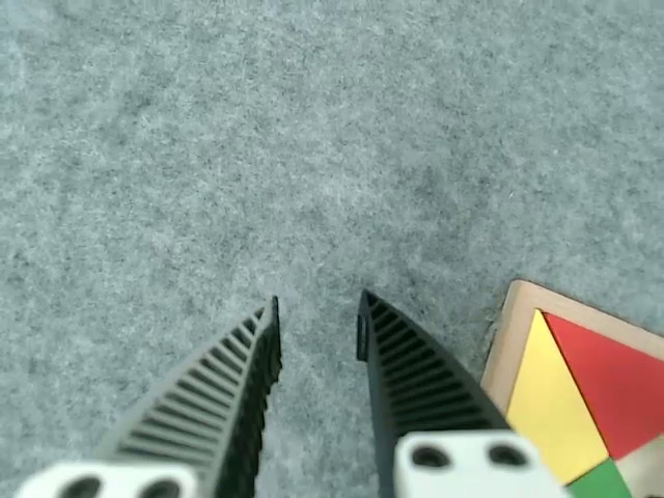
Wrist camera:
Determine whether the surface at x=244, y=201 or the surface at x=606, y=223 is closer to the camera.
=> In the comparison between the surface at x=244, y=201 and the surface at x=606, y=223, the closer to the camera is the surface at x=244, y=201.
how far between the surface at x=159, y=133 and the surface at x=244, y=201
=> The real-world distance between the surface at x=159, y=133 and the surface at x=244, y=201 is approximately 46mm.
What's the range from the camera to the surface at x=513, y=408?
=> The distance between the camera and the surface at x=513, y=408 comes out to 192mm.
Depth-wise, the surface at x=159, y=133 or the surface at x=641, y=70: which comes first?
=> In the depth comparison of the surface at x=159, y=133 and the surface at x=641, y=70, the closer one is the surface at x=159, y=133.
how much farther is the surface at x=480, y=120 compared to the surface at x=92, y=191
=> Depth-wise, the surface at x=480, y=120 exceeds the surface at x=92, y=191 by 39mm.
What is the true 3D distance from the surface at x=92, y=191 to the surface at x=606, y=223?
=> The real-world distance between the surface at x=92, y=191 and the surface at x=606, y=223 is approximately 232mm.
